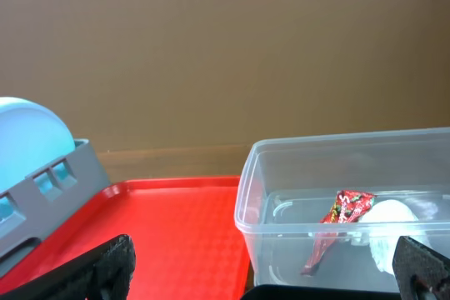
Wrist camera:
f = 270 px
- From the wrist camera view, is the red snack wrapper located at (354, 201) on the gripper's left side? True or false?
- false
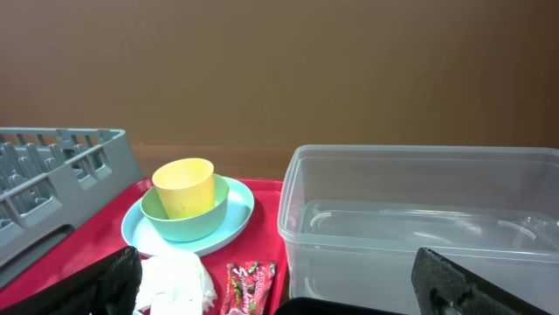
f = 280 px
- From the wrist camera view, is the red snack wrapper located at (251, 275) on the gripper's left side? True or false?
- true
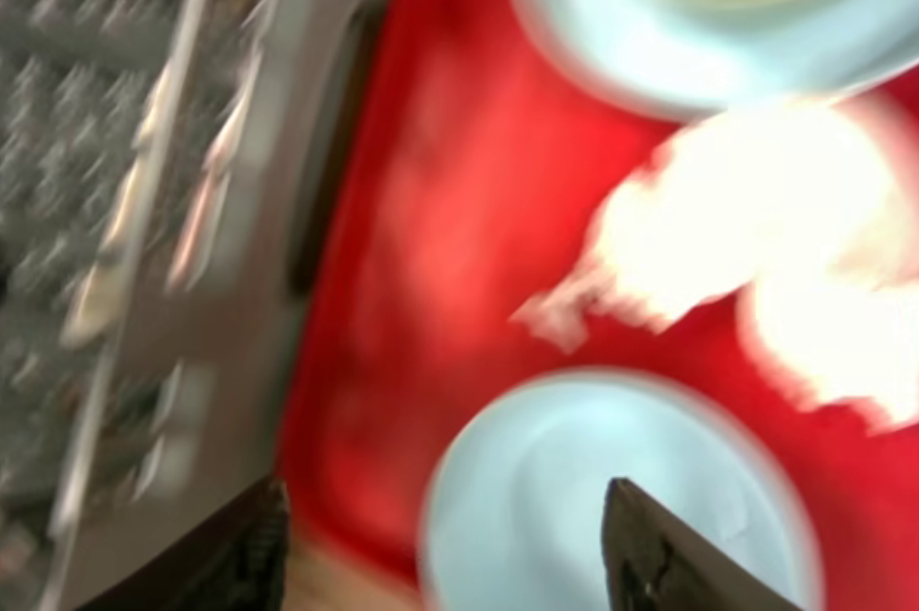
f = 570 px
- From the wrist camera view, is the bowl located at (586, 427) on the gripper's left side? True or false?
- false
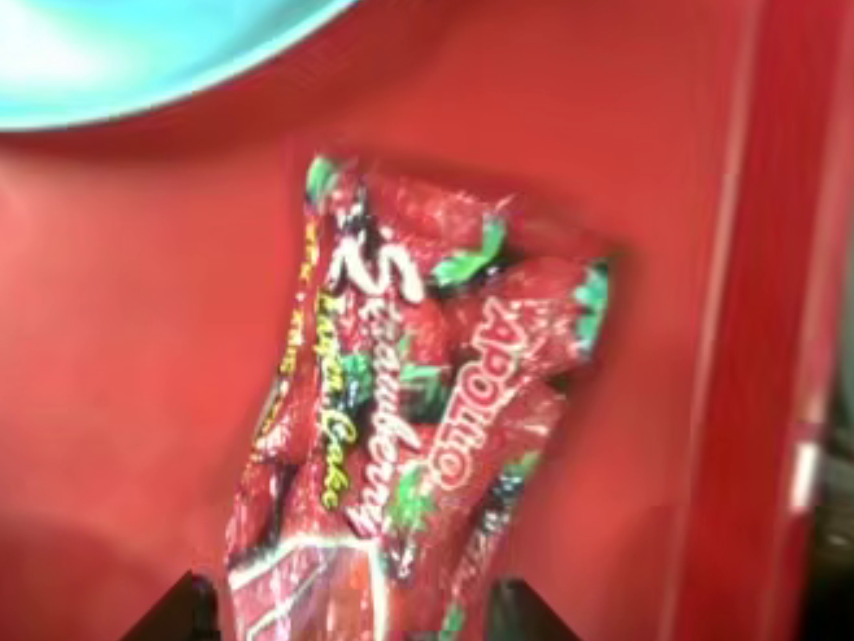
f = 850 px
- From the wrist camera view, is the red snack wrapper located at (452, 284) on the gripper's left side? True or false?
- false
